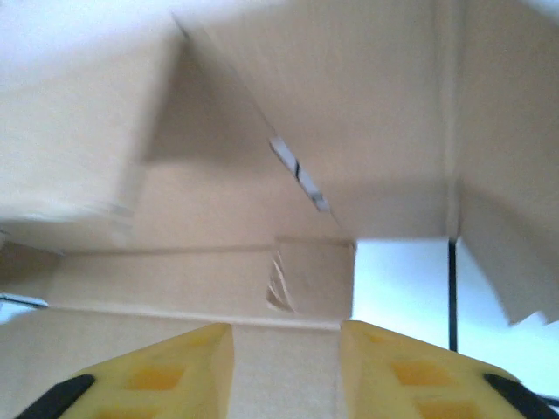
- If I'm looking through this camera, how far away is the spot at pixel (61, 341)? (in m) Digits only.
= 0.281
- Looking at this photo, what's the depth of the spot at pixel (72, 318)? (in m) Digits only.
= 0.286
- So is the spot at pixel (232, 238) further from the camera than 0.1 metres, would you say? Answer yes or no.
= yes
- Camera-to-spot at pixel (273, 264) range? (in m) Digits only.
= 0.227
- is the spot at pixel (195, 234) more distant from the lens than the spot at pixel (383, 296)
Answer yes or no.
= yes
